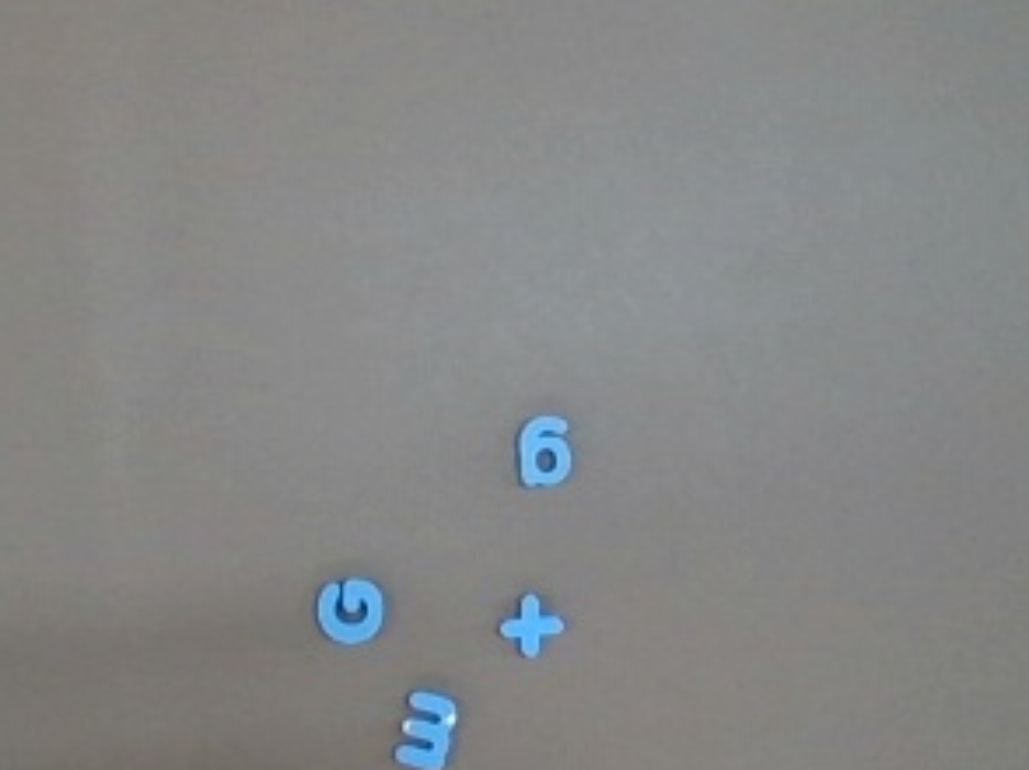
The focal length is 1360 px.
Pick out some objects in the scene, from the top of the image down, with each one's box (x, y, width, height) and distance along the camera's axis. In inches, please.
1. blue plastic letter: [518, 416, 56, 70]; 25.6 in
2. blue plastic letter: [315, 578, 70, 66]; 25.9 in
3. blue plus sign: [500, 592, 67, 66]; 25.8 in

